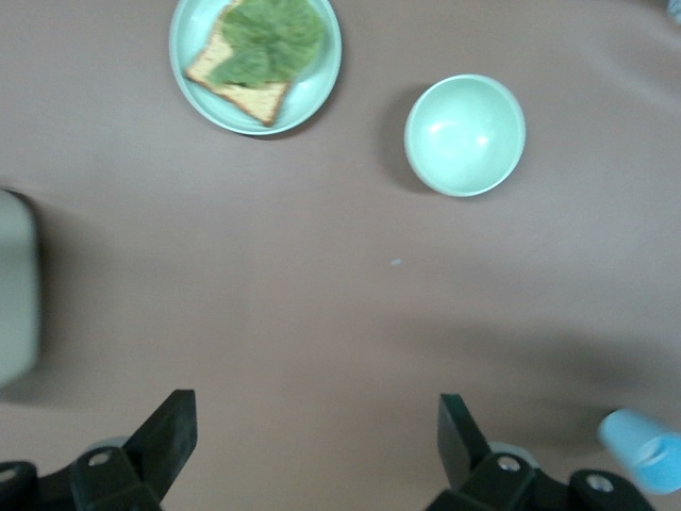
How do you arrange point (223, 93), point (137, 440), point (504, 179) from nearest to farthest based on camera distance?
point (137, 440) < point (223, 93) < point (504, 179)

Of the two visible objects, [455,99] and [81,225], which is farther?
[81,225]

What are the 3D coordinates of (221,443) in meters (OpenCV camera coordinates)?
(-0.172, 0.259, 0.579)

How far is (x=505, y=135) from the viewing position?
49.2cm

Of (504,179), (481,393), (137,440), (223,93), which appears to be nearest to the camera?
(137,440)

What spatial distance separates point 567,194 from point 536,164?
0.057 meters

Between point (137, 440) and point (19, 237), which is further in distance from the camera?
point (19, 237)

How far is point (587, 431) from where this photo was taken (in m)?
0.581

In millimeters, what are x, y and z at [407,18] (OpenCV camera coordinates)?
(78, -297, 503)

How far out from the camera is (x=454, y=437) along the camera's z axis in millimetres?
126

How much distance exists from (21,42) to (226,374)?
1.595 ft

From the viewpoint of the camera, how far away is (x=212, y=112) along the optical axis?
50.3 centimetres

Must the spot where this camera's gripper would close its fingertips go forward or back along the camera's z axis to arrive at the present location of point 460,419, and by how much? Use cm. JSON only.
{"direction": "back", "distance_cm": 3.4}

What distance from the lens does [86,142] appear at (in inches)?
20.44

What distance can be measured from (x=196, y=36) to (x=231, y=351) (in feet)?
1.310

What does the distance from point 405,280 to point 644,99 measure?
379 mm

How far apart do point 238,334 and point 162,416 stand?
1.439 ft

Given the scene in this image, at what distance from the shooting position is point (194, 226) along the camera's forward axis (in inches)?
21.10

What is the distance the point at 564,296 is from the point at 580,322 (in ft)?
0.143

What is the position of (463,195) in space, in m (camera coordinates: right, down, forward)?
(0.140, -0.076, 0.483)

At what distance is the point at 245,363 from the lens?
0.562m

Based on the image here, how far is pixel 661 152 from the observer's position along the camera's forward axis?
52.8cm

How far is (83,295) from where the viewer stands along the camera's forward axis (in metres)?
0.547

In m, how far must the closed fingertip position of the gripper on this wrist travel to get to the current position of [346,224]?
0.389

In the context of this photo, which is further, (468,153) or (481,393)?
(481,393)

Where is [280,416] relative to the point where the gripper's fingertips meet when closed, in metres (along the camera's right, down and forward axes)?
(-0.078, 0.156, 0.409)

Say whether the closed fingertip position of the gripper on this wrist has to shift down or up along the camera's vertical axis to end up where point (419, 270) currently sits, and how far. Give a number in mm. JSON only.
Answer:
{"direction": "up", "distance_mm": 48}
